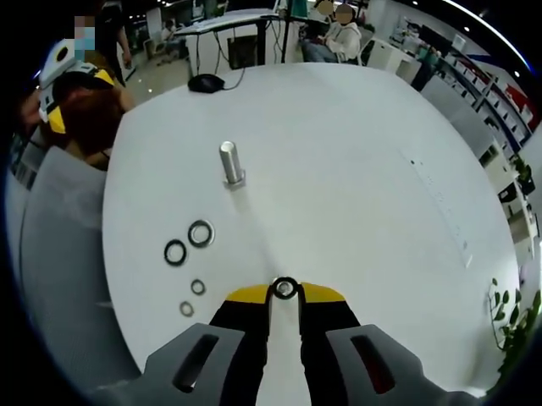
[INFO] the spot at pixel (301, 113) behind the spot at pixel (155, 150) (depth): 5.4 cm
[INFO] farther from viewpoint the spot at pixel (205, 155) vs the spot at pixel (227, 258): the spot at pixel (205, 155)
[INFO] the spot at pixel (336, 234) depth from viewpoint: 21.7 cm
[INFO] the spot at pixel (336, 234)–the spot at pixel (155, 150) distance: 33.5 cm
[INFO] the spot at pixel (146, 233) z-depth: 20.0 cm
